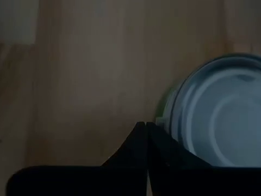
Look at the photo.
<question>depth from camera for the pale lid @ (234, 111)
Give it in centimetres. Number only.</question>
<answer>11.9</answer>
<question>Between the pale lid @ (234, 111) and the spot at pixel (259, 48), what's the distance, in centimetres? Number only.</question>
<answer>6.2</answer>
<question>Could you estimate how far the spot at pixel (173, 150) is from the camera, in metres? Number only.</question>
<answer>0.068</answer>
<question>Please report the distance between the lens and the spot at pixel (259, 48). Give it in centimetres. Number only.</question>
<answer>14.0</answer>
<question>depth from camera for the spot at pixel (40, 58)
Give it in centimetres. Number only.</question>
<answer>11.1</answer>
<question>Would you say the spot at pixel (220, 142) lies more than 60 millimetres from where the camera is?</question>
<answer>Yes.</answer>
